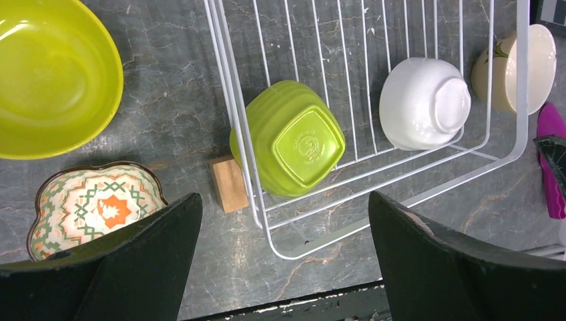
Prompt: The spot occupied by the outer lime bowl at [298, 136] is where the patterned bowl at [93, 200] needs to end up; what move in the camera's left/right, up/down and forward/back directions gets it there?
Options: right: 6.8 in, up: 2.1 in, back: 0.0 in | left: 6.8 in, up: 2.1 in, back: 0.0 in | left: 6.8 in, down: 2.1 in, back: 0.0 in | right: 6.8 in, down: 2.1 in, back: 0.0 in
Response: right: 6.8 in, up: 2.1 in, back: 0.0 in

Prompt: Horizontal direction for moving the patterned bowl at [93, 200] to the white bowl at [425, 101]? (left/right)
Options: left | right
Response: right

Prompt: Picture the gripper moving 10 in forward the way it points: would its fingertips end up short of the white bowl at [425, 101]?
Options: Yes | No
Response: No

